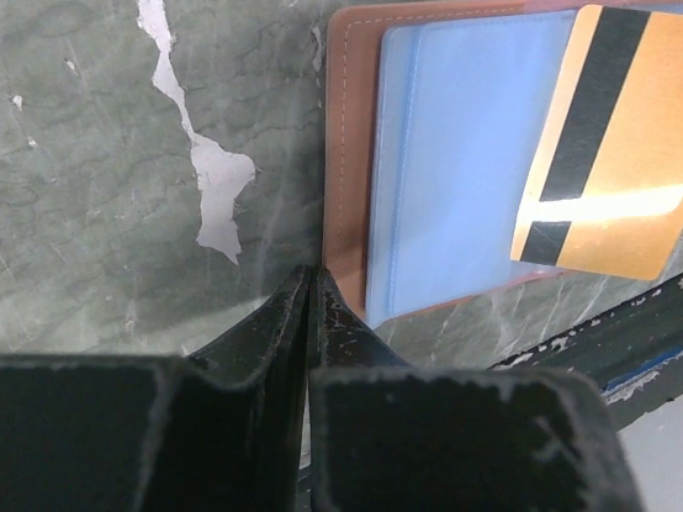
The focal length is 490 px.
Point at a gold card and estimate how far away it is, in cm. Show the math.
Position in the image: (629, 154)
Edges: (594, 271), (671, 14)
Apparent size = sqrt((671 - 594)^2 + (271 - 14)^2) = 268 px
Physical size: about 8.3 cm
Depth = focal length * physical size / apparent size = 490 * 8.3 / 268 = 15.2 cm
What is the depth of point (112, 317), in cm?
13.4
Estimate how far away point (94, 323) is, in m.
0.133
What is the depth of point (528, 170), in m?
0.150
